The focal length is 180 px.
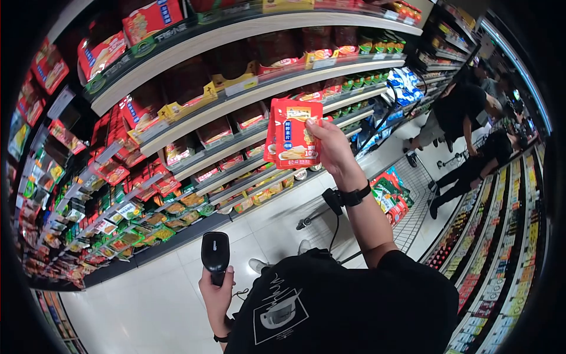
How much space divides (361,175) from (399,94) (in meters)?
0.963

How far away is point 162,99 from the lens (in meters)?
0.373

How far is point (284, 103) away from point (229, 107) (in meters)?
0.176

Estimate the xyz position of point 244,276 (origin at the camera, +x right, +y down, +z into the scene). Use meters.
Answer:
(-0.308, 0.808, 1.306)

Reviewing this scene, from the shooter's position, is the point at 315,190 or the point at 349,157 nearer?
the point at 349,157

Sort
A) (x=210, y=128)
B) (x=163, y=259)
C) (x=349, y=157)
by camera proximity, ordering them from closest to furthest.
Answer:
1. (x=349, y=157)
2. (x=210, y=128)
3. (x=163, y=259)

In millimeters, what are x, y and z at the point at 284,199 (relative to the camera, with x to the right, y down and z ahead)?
(20, 192, 1601)

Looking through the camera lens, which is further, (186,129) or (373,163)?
(373,163)

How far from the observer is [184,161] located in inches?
23.31

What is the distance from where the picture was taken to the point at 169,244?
54.98 inches

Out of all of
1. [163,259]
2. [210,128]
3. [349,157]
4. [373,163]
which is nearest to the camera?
[349,157]

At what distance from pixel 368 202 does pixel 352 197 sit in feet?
0.137

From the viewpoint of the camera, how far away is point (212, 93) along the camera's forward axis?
1.359ft

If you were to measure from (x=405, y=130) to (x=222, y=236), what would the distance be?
273.7cm

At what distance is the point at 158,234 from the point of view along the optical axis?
1.048m

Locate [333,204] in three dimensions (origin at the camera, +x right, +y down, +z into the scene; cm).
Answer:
(12.4, 6.4, 42.4)

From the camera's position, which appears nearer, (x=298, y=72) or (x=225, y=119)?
(x=298, y=72)

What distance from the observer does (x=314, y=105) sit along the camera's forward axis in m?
0.397

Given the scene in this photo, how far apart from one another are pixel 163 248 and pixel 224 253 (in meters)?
1.460

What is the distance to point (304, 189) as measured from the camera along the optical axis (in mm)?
1615

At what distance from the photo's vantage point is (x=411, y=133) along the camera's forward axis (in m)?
2.089

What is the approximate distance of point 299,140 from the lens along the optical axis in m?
0.412

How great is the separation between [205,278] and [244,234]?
120.3 centimetres
